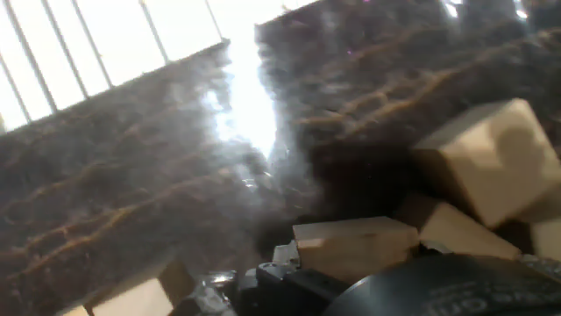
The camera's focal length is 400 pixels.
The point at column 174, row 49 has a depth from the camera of 0.263 m.
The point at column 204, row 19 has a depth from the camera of 0.262 m.
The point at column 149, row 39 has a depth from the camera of 0.263 m.
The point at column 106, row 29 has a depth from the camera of 0.262 m.
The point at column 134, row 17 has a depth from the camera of 0.263 m.
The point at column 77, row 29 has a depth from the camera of 0.262 m.
